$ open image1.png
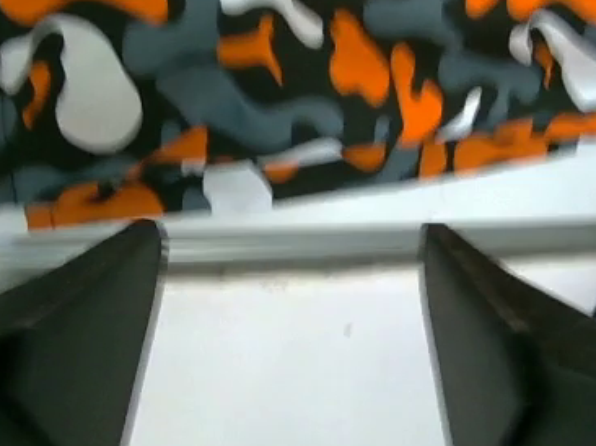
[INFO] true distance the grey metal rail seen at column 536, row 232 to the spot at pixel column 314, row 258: 16 cm.
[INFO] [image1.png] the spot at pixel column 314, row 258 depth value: 37 cm.
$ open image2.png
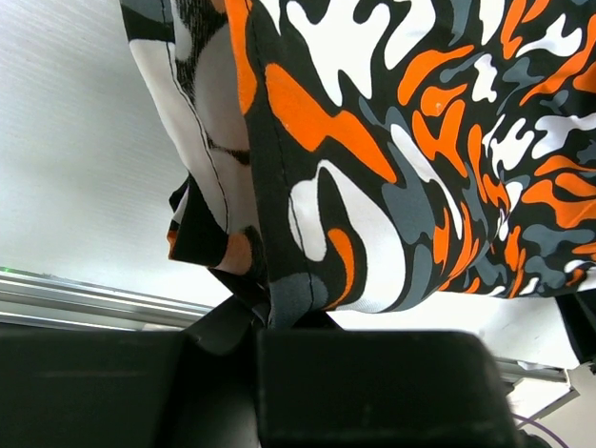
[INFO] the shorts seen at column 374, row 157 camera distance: 14 cm.
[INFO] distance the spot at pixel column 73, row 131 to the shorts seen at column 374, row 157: 15 cm.
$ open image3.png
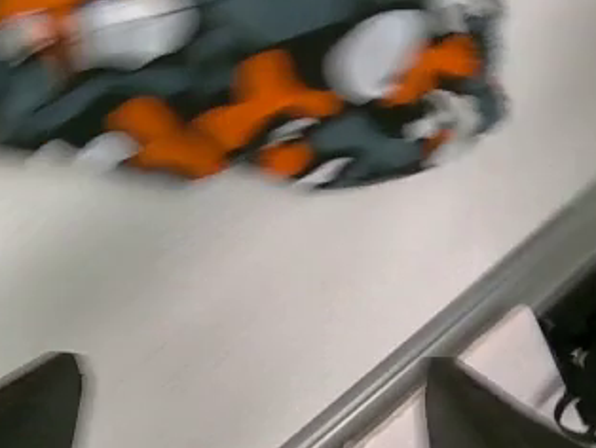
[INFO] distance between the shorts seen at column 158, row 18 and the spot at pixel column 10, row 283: 15 cm.
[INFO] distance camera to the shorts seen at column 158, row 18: 23 cm.
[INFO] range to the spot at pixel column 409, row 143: 34 cm.
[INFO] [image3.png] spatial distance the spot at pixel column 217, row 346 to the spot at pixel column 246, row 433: 5 cm.
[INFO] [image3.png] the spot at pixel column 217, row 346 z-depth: 37 cm.
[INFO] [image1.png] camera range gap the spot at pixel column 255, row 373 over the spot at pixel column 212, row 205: 8 cm.
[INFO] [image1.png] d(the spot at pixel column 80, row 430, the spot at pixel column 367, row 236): 28 cm.
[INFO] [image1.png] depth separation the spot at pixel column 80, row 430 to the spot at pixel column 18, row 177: 16 cm.
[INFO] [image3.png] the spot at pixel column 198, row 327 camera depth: 36 cm.
